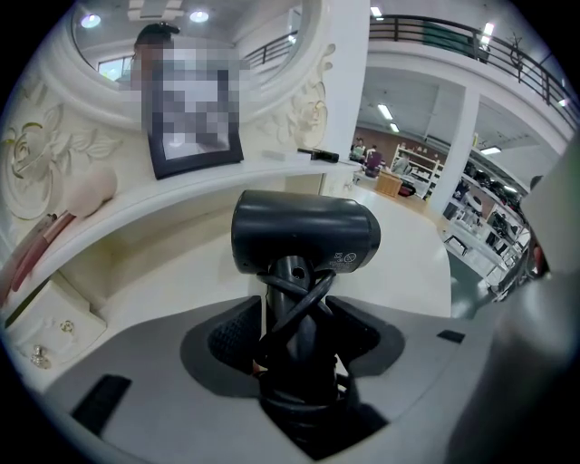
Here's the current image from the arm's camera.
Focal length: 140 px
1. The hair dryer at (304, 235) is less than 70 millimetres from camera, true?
No
